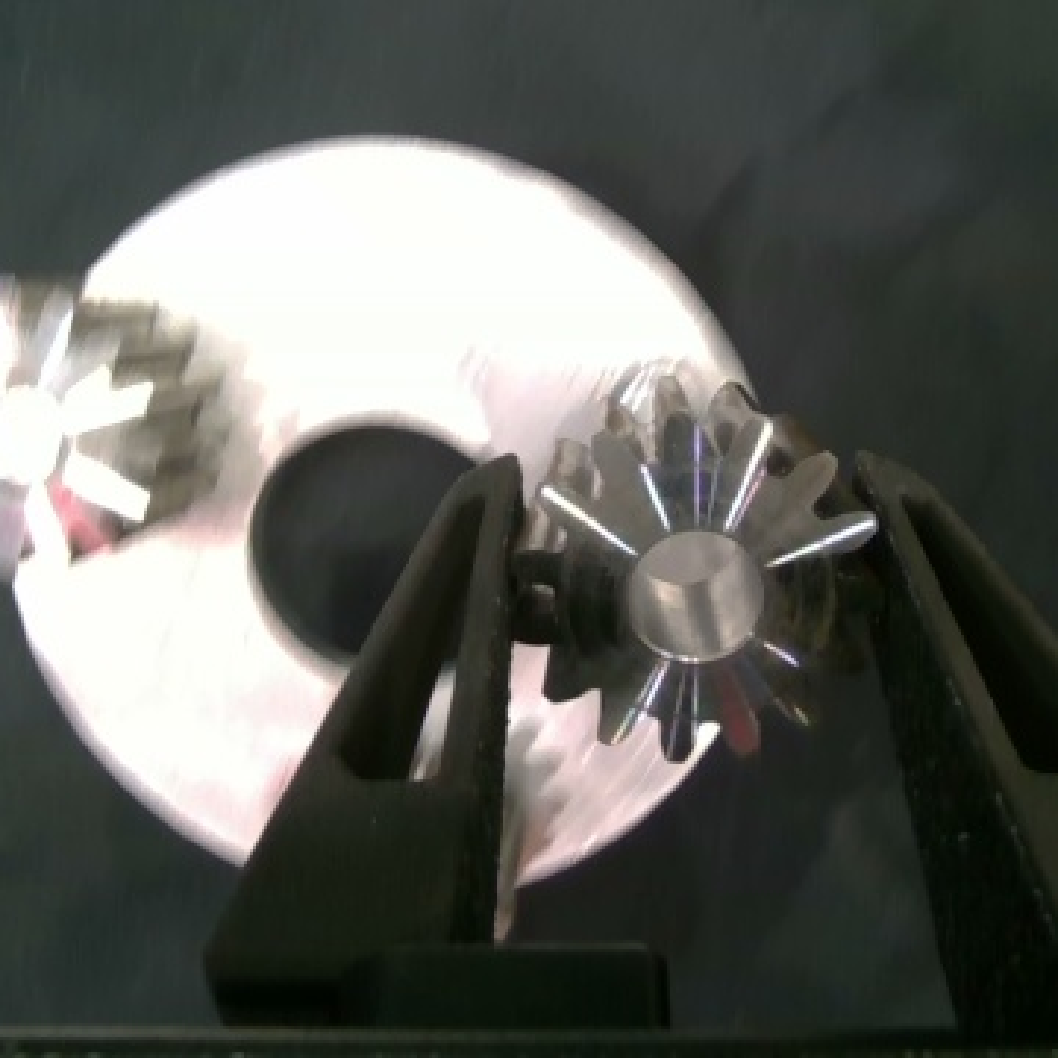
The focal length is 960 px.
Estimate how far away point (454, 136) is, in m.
0.161
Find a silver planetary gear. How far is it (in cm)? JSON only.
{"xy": [677, 556], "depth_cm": 10.1}
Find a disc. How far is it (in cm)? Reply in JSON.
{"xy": [415, 292], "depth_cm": 15.8}
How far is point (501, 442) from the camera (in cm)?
16.6
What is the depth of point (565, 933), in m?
0.196
